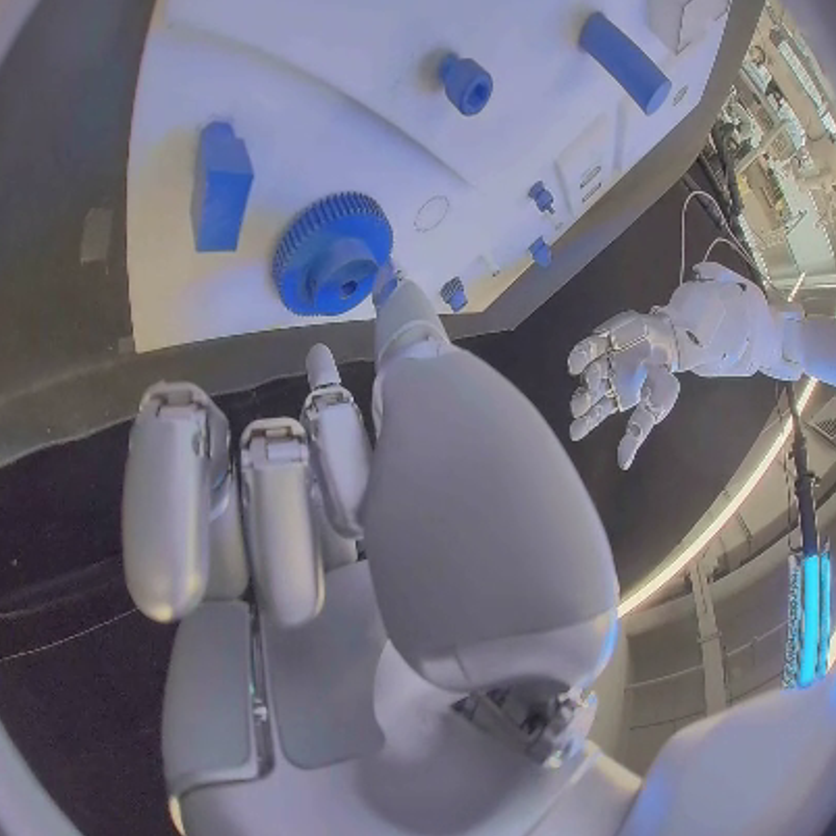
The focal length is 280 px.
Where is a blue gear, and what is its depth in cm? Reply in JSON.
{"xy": [331, 250], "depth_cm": 11.0}
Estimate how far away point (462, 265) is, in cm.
23.2
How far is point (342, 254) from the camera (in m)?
0.110
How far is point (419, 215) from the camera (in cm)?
14.7
